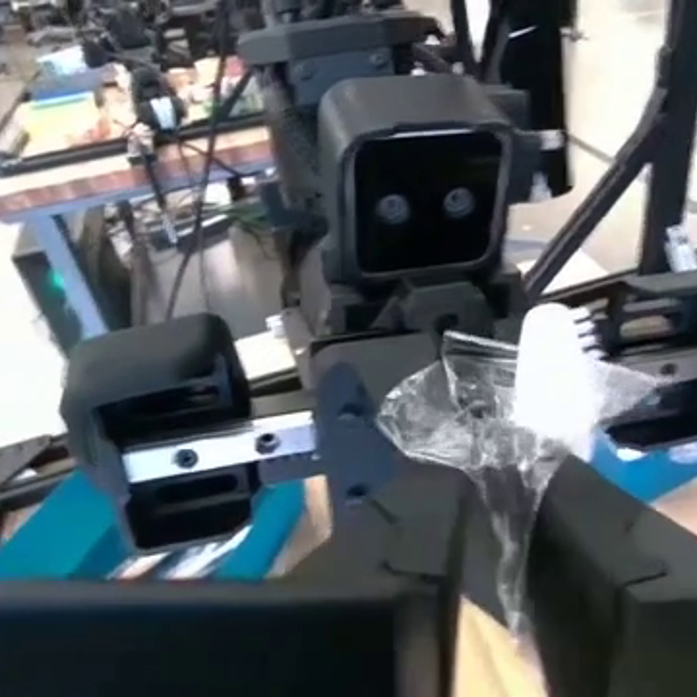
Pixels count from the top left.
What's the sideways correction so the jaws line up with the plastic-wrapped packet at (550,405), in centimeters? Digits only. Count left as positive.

-1.0

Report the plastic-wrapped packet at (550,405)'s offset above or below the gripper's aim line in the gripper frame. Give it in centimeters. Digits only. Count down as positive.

-1.3

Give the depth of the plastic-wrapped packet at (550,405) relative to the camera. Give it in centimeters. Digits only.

10.2

